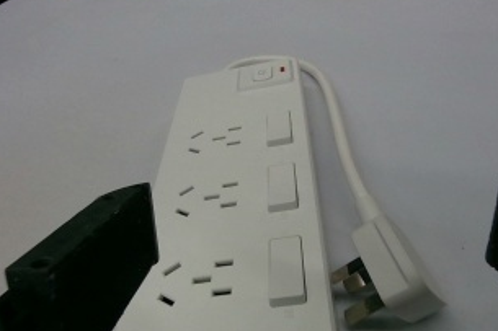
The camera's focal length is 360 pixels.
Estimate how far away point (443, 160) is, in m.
0.199
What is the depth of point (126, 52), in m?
0.366
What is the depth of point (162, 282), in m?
0.149
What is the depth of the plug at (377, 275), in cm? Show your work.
Physical span: about 3.4 cm
Edges: (354, 230), (397, 314)
Span in the image = sqrt((397 - 354)^2 + (314 - 230)^2) = 94 px
Distance from the camera = focal length * physical span / span in the image = 360 * 3.4 / 94 = 13.0 cm
